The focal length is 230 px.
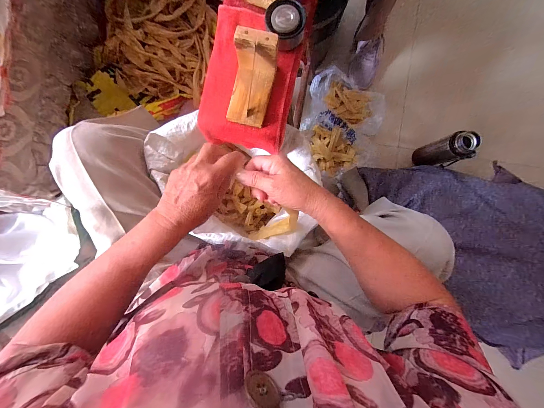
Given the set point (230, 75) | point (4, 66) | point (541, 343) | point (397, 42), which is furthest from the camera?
point (397, 42)

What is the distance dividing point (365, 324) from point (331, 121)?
59.9cm

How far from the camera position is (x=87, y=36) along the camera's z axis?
73.1 cm

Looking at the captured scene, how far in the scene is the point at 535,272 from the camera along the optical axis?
0.60 meters

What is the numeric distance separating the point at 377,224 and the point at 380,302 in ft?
0.46

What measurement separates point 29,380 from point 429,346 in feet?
1.21

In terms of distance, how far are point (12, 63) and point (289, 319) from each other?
28.45 inches

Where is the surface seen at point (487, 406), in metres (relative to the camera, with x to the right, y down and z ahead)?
(0.172, 0.162, 0.183)

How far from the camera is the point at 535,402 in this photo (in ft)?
3.65

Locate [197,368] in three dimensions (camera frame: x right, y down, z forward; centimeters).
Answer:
(-5.7, 12.7, 17.7)

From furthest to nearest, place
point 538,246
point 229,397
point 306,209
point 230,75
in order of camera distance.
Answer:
point 538,246 > point 230,75 > point 306,209 > point 229,397

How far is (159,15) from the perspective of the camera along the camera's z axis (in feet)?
2.26

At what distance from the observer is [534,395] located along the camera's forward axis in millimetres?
1105

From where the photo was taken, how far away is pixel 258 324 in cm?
21.6

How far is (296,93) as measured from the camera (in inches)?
24.50

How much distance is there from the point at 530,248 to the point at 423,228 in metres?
0.55

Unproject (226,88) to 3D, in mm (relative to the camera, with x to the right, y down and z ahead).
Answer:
(-76, -193, 381)

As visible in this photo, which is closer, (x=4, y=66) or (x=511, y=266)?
(x=4, y=66)

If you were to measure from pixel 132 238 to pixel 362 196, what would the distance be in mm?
579

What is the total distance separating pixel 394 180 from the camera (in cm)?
67.1

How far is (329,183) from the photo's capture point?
0.79 m

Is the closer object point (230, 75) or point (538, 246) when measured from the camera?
point (230, 75)

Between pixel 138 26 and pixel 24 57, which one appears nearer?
pixel 24 57
